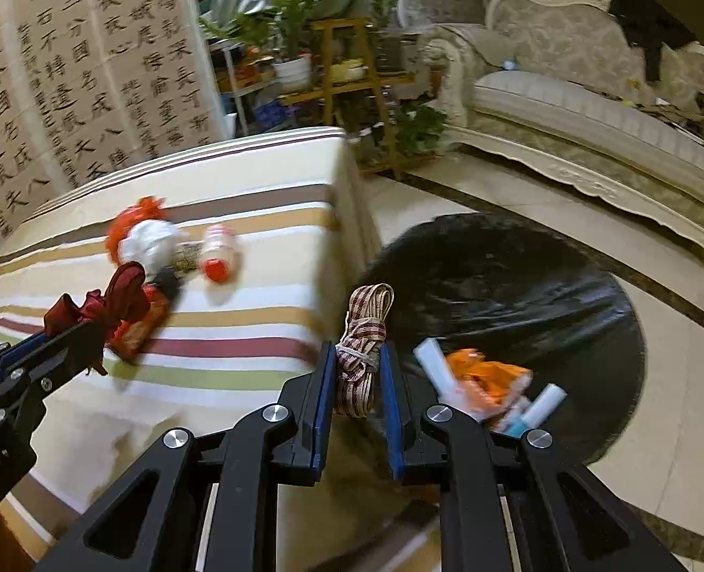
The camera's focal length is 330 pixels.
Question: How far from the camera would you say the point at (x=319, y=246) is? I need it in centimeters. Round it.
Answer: 22 centimeters.

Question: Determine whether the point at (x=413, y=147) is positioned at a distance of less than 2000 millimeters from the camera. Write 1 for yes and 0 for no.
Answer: 1

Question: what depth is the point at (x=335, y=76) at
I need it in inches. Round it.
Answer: 42 inches.

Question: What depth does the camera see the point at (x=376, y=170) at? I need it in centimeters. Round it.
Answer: 145 centimeters.

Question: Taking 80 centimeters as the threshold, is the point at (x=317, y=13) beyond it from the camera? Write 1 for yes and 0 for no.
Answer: 1

